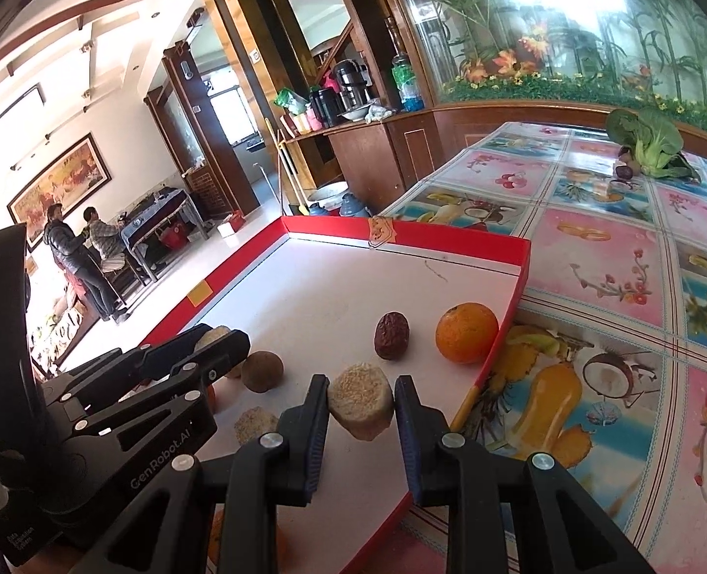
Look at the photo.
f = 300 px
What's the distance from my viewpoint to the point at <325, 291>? about 225 millimeters
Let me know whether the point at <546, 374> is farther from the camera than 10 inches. no
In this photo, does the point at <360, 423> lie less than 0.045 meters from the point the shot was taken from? no
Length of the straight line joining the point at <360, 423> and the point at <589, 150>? about 509 millimeters
